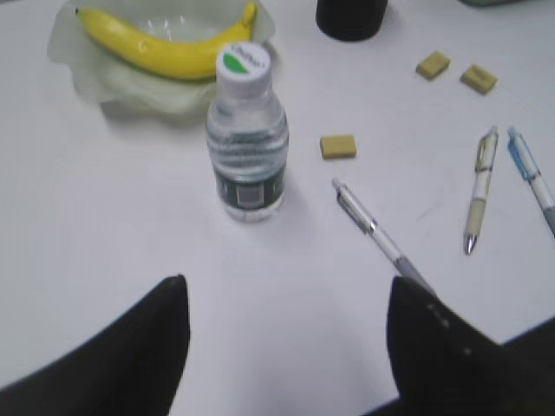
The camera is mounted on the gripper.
Which way must you shift to be aligned with the olive-yellow eraser seen at (336, 146): left or right?

Right.

Is the pointing axis of your fingers within 1.9 inches of the bottle? Reply YES or NO.

YES.

How far must the end effector move forward until its tips are level with the pen holder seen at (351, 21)?

About 16.0 inches.

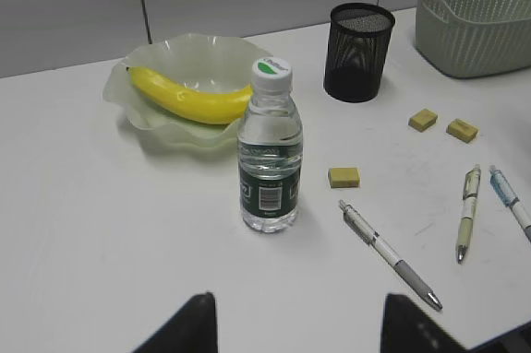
Which way must you shift to be aligned with the olive-yellow eraser seen at (342, 177): left or right?

Right.

Is the pointing axis of your fingers within 2 inches of the bottle? Reply YES or NO.

YES.

How far must the end effector move forward until its tips are level with the olive-yellow eraser seen at (342, 177)?

About 14.8 inches.

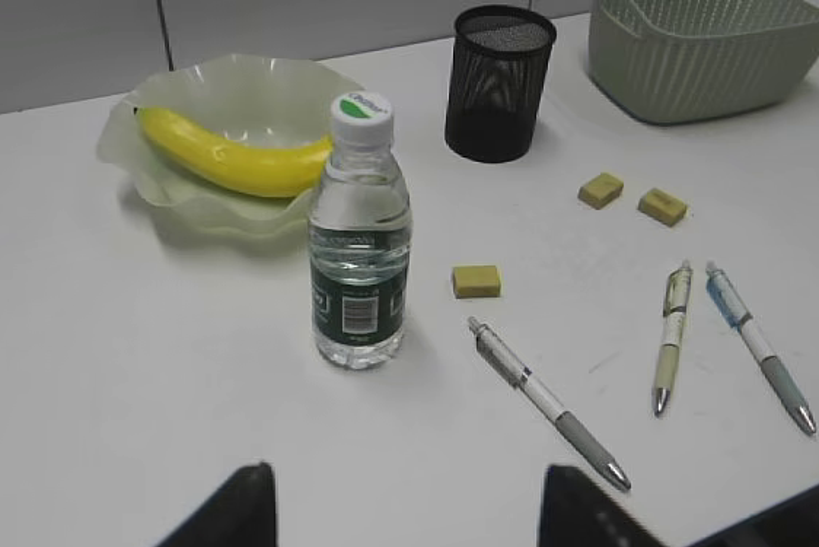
Which way must you shift to be aligned with the olive-yellow eraser seen at (472, 280): left or right?

Right.

Is the pointing axis of your fingers within 1.3 inches of the bottle? Reply YES or NO.

YES.

How far must the end effector move forward until its tips are level with the grey-white pen seen at (493, 349)?

About 12.9 inches.

